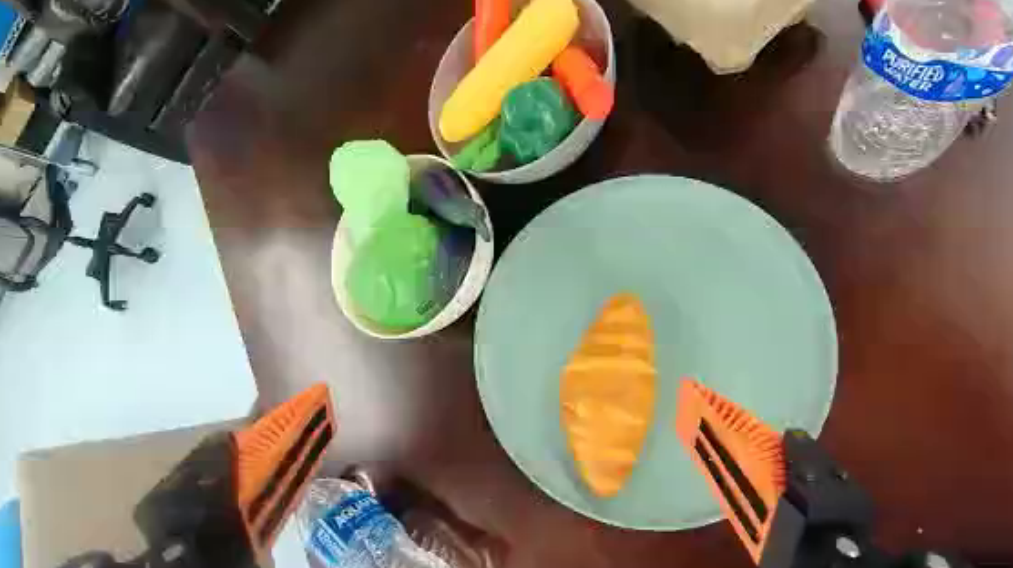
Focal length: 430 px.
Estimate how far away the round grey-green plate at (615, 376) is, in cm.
30.6
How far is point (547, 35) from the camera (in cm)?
34.2
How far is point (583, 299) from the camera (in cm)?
34.8
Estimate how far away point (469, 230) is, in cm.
34.3
